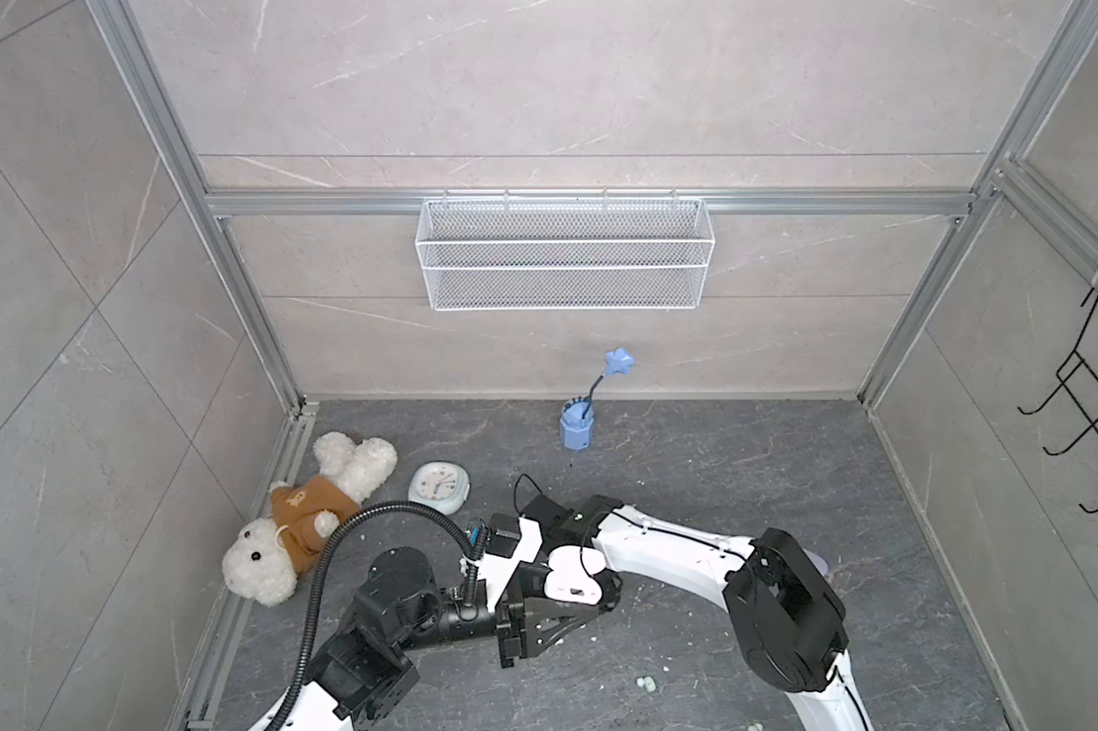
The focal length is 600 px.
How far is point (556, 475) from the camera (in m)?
1.113
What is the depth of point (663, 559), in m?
0.620
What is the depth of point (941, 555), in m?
1.064
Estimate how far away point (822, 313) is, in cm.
112.7
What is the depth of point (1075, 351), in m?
0.781
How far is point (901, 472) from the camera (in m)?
1.183
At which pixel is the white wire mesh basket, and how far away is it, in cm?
(647, 262), 89.9 cm
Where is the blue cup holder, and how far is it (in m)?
(577, 423), 1.094 m
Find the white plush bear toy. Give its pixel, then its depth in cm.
(353, 471), 97.9 cm
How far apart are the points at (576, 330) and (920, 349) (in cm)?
64.3
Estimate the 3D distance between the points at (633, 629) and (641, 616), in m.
0.026
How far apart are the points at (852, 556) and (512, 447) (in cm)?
62.2
